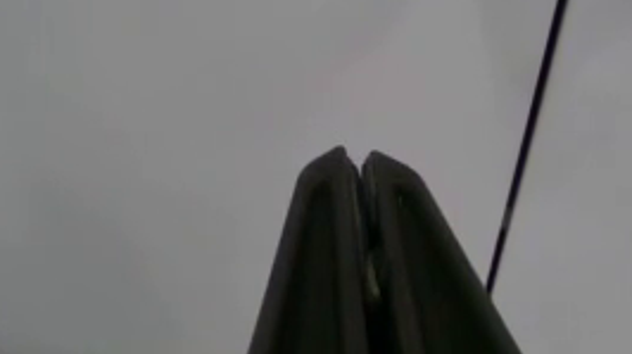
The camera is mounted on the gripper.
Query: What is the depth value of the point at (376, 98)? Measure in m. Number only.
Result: 0.36
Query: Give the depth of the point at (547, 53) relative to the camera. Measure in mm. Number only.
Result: 324
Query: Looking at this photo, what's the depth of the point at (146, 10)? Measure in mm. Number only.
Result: 357
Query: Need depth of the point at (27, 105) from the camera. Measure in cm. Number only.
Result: 42
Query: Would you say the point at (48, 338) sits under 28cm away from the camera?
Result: no
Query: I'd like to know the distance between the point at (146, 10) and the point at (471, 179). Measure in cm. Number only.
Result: 17
